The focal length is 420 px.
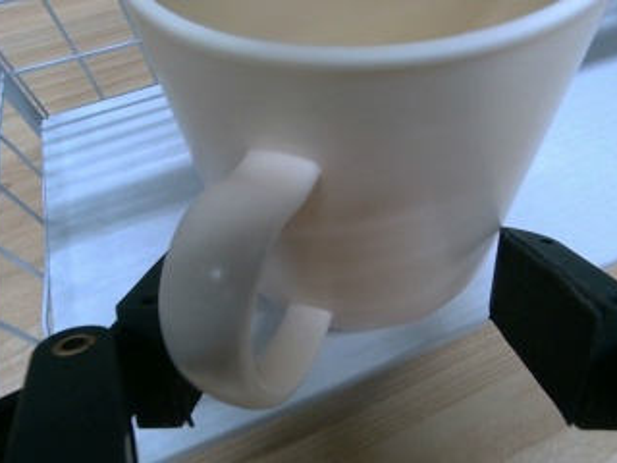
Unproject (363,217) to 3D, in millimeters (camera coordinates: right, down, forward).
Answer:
(10, -2, 72)

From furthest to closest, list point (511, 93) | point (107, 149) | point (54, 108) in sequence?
1. point (54, 108)
2. point (107, 149)
3. point (511, 93)

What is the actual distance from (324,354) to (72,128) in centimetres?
14.5

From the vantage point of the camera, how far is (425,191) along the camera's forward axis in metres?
0.07

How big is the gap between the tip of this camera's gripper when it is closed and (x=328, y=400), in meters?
0.05

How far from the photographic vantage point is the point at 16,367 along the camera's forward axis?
0.466 ft

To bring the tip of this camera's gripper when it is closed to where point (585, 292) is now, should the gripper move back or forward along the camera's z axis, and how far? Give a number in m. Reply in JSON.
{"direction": "back", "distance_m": 0.047}

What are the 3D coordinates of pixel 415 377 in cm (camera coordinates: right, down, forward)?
(3.4, 4.6, 13.0)

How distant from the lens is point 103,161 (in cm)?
16.9

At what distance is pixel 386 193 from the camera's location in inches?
2.64

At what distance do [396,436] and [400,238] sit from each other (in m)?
0.07

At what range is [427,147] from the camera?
65 millimetres

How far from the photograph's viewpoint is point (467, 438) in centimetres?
12.0

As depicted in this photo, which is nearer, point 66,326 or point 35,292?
point 66,326

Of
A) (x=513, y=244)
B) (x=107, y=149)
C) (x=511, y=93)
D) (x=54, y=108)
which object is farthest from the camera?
(x=54, y=108)

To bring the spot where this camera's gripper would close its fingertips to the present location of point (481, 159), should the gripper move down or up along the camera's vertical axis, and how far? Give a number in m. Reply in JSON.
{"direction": "up", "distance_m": 0.020}

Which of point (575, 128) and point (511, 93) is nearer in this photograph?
point (511, 93)

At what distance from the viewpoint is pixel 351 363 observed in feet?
0.39

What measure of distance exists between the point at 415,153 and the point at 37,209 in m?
0.17

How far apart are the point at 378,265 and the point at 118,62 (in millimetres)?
204

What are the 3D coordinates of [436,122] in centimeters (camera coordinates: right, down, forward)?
(1.9, -1.6, 6.2)

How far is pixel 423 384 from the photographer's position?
12.9cm

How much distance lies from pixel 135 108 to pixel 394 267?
0.479 ft

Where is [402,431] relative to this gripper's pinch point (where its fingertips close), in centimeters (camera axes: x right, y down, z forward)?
(1.5, 5.1, 0.9)

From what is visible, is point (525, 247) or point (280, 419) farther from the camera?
point (280, 419)

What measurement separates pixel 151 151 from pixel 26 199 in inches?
2.47

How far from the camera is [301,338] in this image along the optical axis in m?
0.09
